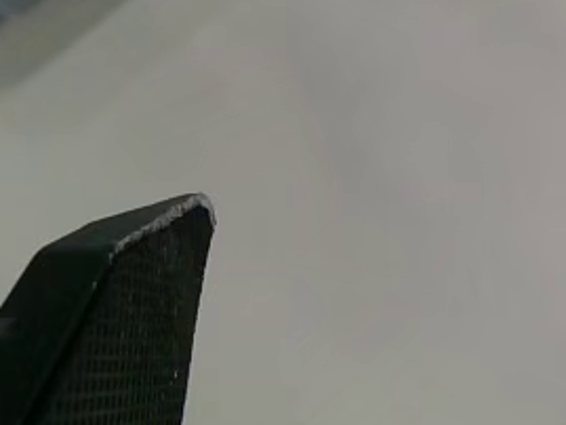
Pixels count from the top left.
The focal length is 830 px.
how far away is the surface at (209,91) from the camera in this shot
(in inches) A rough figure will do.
9
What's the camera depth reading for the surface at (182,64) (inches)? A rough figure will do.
9
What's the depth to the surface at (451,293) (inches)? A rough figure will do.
8
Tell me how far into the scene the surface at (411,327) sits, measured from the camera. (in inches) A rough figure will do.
8
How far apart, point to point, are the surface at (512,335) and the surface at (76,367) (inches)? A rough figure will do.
6
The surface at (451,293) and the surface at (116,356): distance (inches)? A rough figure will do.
5
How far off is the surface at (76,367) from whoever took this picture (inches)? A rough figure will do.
3
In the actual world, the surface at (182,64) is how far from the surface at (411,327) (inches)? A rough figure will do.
4
